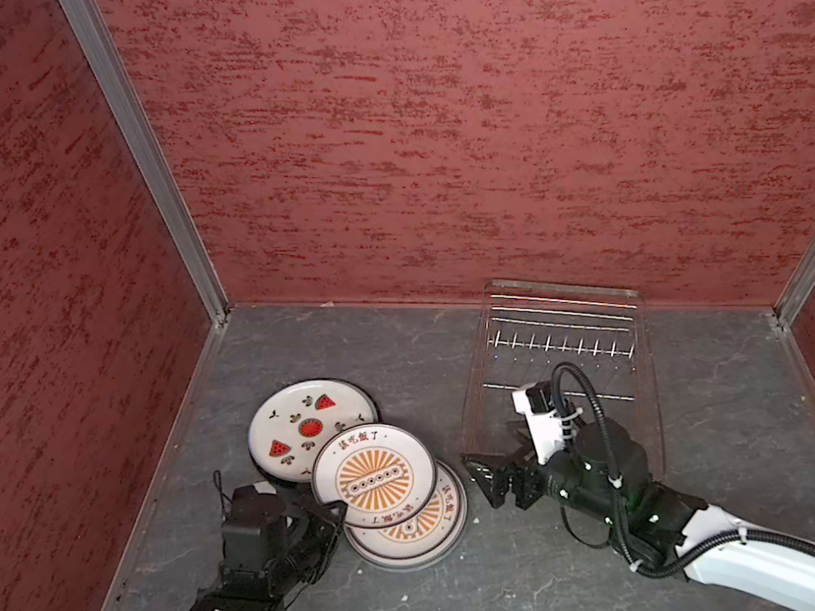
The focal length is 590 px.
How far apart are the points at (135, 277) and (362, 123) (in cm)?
45.2
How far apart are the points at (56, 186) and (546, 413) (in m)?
0.719
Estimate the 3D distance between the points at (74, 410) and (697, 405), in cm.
100.8
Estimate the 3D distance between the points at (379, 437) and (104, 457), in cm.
41.3
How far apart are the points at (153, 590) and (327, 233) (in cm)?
66.5
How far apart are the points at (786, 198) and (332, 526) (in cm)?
96.5
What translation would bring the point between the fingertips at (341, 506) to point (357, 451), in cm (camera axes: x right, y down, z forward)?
0.9, -6.8, 6.7
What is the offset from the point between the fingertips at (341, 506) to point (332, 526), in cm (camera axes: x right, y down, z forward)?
1.5, -0.3, -11.3
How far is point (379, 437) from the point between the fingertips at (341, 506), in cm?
12.7
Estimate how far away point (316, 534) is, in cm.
73.5
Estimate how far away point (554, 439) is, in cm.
70.5
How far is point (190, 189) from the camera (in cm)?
106.7
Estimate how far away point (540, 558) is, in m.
0.904
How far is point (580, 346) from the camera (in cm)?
107.5
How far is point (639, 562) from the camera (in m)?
0.603
